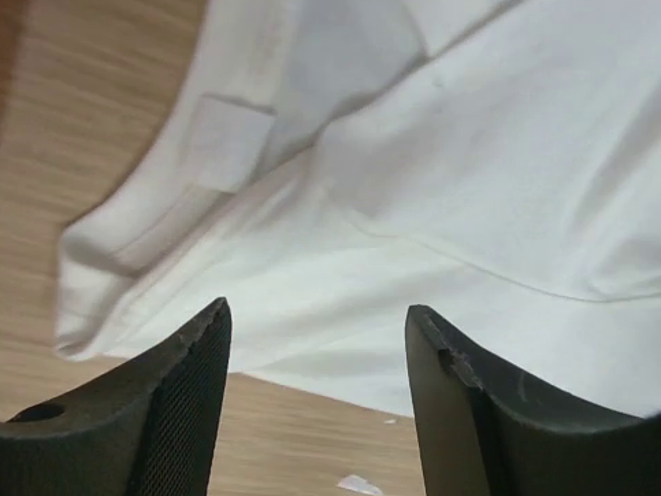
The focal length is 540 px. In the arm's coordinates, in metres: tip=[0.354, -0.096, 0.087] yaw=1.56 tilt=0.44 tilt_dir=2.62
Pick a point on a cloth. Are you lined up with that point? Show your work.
Cloth: pixel (494, 119)
Where the gripper would land: (280, 203)
Gap right in the image: about 0.087 m
Gap up in the image: about 0.029 m
Image right, in the arm's axes = (cos(yaw), sin(yaw)) = (cos(1.56), sin(1.56)) = (0.011, 1.000)
Image up, in the arm's axes = (-sin(yaw), cos(yaw)) = (-1.000, 0.011)
Move = gap right * image right + gap up * image up = 0.087 * (0.011, 1.000) + 0.029 * (-1.000, 0.011) = (-0.028, 0.087) m
Goal = tip + move = (0.354, -0.096) + (-0.028, 0.087) = (0.326, -0.009) m
Length of the move = sqrt((-0.028)^2 + 0.087^2) = 0.091 m
Lined up (within 0.02 m)? 0.091 >= 0.02, so no
